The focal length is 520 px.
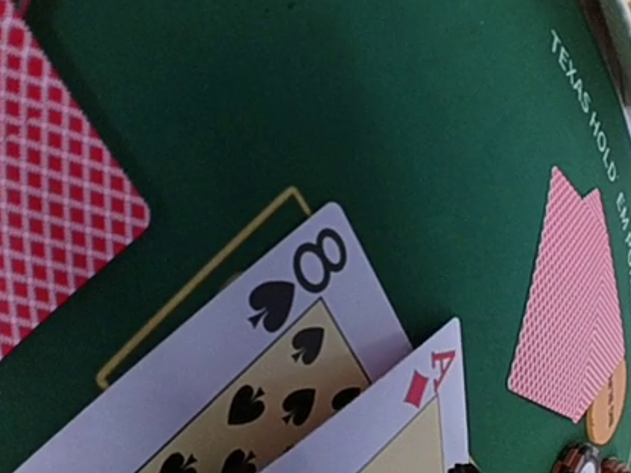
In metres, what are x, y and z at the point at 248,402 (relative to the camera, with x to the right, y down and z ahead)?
(-0.014, 0.033, 0.100)

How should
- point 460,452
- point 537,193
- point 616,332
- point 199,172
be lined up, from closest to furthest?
1. point 199,172
2. point 460,452
3. point 537,193
4. point 616,332

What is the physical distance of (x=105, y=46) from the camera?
83mm

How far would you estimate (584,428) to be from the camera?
0.209 metres

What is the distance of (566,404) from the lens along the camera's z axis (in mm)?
190

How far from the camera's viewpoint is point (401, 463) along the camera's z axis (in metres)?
0.121

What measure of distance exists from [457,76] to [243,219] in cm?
8.5

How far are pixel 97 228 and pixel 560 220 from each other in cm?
17.1

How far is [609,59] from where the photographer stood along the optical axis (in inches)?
9.59

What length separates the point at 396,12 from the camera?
5.17 inches

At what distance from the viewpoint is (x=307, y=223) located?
0.110 meters

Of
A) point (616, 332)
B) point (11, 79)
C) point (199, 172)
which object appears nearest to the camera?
point (11, 79)

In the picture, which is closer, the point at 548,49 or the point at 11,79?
the point at 11,79

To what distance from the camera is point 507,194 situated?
0.536ft

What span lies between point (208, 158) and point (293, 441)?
0.061 metres

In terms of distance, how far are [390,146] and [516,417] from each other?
0.107 m

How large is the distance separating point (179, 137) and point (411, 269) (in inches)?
2.69

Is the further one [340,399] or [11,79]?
[340,399]

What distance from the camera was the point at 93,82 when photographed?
0.269 ft

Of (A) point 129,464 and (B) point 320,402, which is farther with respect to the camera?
(B) point 320,402

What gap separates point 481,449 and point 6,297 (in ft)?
0.466

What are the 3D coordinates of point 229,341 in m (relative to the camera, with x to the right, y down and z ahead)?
(-0.016, 0.020, 0.098)

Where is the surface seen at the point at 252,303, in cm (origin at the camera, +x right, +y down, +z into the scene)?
(-1.2, 1.3, 10.1)
